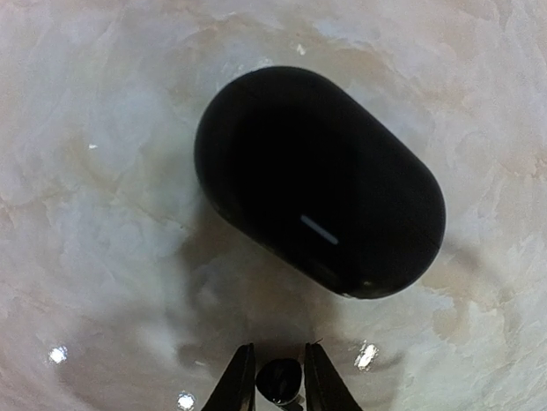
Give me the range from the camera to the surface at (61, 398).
10.1 cm.
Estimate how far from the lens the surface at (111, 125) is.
7.6 cm.
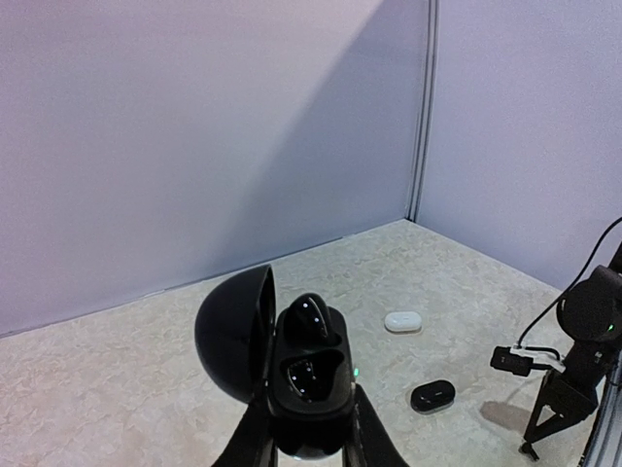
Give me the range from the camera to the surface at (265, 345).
7.7 cm.
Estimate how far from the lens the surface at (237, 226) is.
68.7 cm.
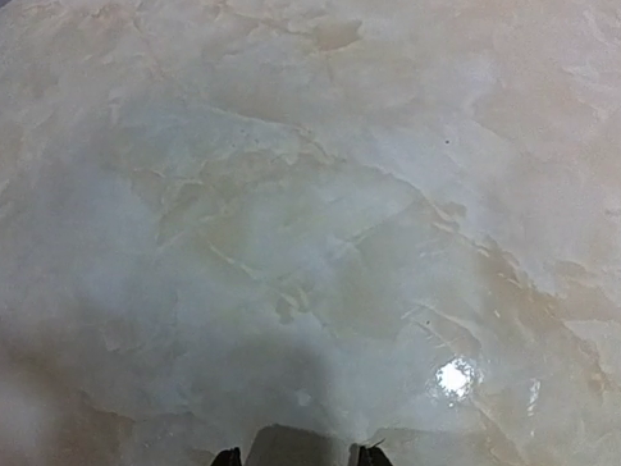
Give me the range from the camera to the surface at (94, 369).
11.2 cm.
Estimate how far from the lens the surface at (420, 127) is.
12.8 cm.
